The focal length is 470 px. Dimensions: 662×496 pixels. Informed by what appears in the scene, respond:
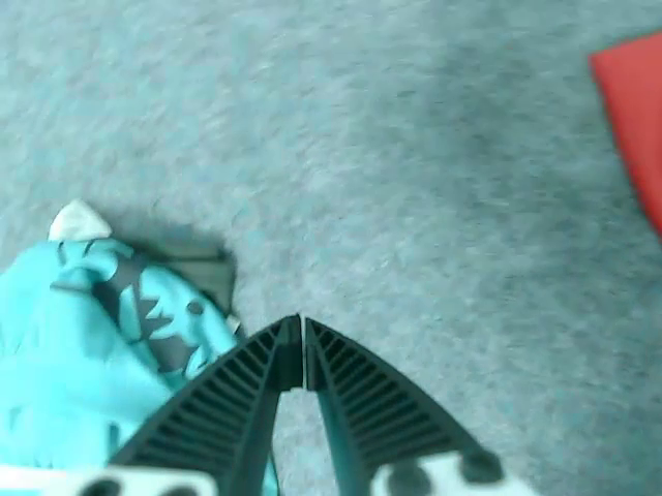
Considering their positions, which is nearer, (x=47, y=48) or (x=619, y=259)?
(x=619, y=259)

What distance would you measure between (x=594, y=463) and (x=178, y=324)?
0.784 feet

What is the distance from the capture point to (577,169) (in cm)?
25.4

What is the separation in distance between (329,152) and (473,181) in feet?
0.28

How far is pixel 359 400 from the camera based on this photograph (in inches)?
3.76

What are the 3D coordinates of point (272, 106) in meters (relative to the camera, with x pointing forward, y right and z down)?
(0.293, -0.036, -0.089)

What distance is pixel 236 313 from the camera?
295mm

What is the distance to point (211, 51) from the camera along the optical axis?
11.91 inches

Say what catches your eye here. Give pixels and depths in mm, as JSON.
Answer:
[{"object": "dark grey cloth", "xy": [207, 280], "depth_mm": 282}, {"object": "red shirt", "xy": [636, 102], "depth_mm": 239}, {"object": "teal shirt", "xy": [61, 351], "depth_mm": 239}]

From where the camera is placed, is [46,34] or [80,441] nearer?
[80,441]

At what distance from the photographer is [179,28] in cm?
30.8

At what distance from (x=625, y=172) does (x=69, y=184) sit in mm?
346

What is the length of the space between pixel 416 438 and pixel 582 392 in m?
0.21

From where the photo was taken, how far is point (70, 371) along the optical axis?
236 millimetres

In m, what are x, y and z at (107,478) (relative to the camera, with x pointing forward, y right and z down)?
(0.073, -0.035, 0.036)

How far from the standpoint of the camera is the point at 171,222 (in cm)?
30.7

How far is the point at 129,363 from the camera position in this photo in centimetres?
24.5

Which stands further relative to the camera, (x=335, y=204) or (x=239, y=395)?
(x=335, y=204)
